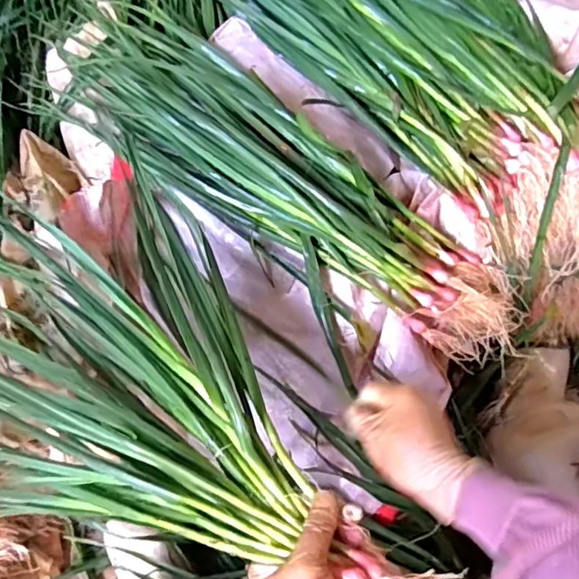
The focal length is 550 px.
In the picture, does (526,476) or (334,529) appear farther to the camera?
(526,476)

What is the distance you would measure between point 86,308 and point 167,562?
0.940 feet

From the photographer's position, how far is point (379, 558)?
408 mm

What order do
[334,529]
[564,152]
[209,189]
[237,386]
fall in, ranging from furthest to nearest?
[209,189] > [564,152] > [237,386] > [334,529]

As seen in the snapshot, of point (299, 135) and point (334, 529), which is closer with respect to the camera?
point (334, 529)

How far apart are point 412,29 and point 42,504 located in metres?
0.622

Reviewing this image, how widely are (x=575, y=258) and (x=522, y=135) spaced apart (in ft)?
0.494

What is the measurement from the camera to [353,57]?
0.658 m

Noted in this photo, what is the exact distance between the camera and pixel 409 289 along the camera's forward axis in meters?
0.592

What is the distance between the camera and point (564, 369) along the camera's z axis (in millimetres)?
739

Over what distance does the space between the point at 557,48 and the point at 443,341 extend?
378mm

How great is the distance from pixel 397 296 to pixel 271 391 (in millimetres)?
175

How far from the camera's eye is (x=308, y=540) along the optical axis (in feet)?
1.259

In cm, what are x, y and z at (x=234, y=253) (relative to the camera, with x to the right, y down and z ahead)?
(-6.5, -4.2, 65.3)

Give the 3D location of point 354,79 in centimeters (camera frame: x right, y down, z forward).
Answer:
(7.7, -24.8, 65.0)

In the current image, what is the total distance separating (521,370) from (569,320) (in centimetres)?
10.5

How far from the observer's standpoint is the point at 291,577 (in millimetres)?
371

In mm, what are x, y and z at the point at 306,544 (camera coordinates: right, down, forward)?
(12, 175, 383)

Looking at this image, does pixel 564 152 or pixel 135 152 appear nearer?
pixel 564 152

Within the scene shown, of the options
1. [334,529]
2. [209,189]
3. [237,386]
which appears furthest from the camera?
[209,189]

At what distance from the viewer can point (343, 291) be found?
0.613 metres

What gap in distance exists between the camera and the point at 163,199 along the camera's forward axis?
2.175 feet

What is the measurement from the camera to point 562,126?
56.4 centimetres
